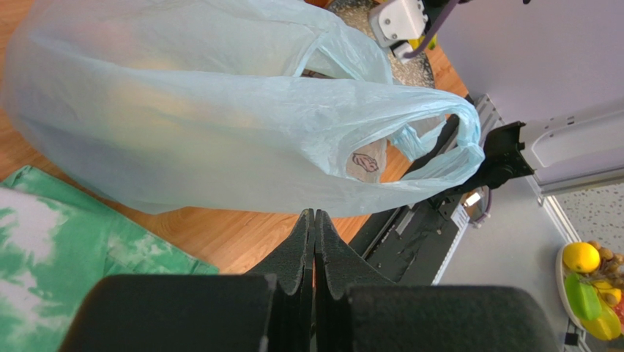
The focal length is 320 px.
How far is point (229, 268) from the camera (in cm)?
34.7
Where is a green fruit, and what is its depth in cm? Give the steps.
Position in the image: (584, 300)
Edge pixels: (569, 301), (595, 291)
Size in the image = √((595 - 569)² + (301 - 291)²) = 28 px
Physical size ≈ 5.8 cm
Depth = focal length · physical size / size in the image = 320 · 5.8 / 28 = 66.3 cm
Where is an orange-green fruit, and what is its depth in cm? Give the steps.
Position in the image: (581, 256)
Edge pixels: (581, 242), (581, 272)
Size in the image = 272 - 242 = 30 px
Physical size ≈ 7.0 cm
Depth = focal length · physical size / size in the image = 320 · 7.0 / 30 = 74.7 cm
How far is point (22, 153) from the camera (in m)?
0.28
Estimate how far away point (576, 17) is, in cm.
60.3
